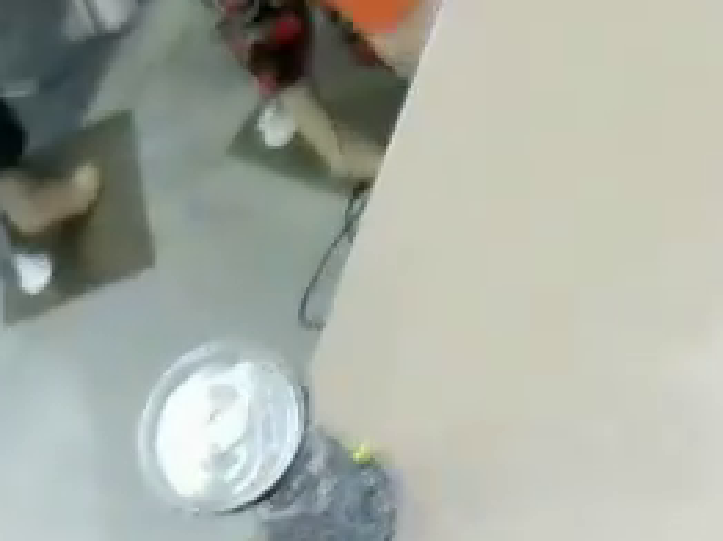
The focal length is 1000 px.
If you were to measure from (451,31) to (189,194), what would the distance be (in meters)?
1.234

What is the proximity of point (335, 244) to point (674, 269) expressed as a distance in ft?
3.812

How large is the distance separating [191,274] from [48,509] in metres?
0.436

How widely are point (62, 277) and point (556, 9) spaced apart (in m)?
1.345

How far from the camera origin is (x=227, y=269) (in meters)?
1.585

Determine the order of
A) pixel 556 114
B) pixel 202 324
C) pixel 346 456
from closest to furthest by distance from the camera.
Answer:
1. pixel 346 456
2. pixel 556 114
3. pixel 202 324

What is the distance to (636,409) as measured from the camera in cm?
37.2

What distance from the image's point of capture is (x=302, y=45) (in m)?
1.381

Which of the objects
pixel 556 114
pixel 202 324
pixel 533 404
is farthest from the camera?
pixel 202 324

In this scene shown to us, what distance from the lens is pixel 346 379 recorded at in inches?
16.30

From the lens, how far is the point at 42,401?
155.9 cm

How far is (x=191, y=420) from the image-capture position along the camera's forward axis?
297mm

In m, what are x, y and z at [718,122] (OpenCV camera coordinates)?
(0.161, -0.068, 0.431)

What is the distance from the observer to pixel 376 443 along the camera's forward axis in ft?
1.296

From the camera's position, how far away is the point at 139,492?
1.422m

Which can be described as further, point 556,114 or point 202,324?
point 202,324

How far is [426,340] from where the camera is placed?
0.414 m

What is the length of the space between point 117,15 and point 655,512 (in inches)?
71.24

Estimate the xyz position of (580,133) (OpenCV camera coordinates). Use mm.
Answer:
(100, -63, 448)

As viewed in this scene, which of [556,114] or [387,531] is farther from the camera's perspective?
[556,114]

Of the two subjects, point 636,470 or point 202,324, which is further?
point 202,324

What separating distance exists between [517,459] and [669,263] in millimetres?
105

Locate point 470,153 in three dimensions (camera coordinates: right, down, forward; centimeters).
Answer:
(5.0, -5.5, 45.9)
